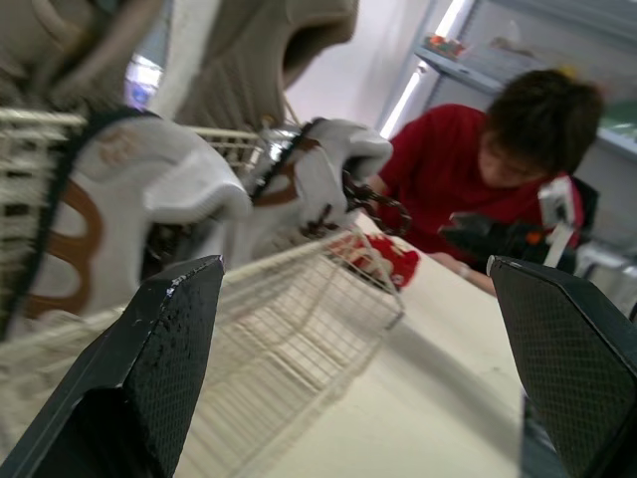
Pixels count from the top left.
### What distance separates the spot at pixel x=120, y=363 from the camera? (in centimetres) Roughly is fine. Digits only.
6

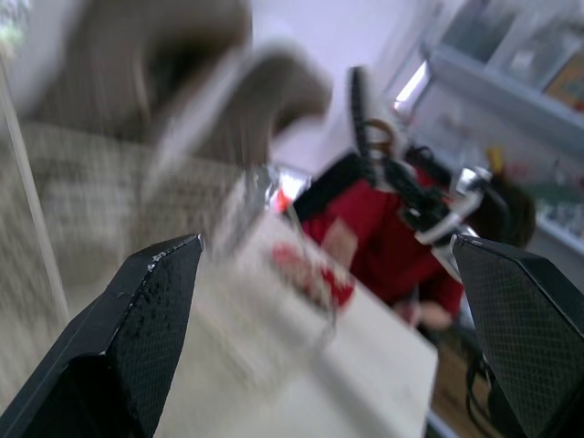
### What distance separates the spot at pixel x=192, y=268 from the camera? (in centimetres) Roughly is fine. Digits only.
9

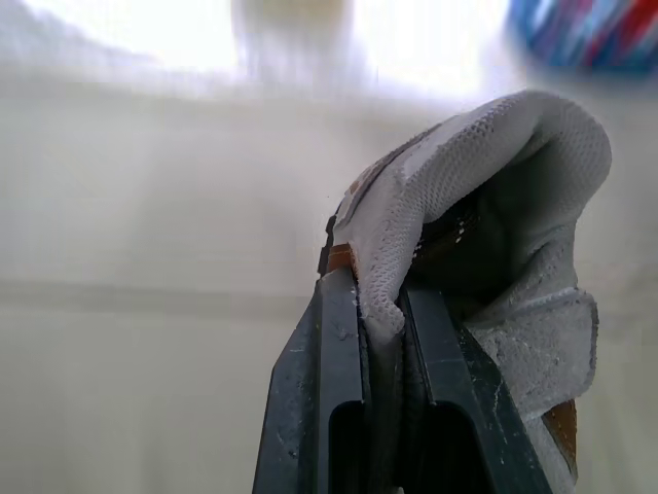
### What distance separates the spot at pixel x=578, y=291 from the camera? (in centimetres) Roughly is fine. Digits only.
8

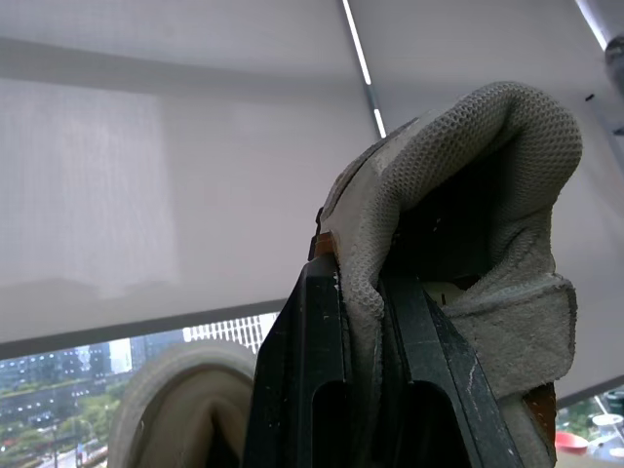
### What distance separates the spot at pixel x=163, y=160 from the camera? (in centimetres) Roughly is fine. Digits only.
88

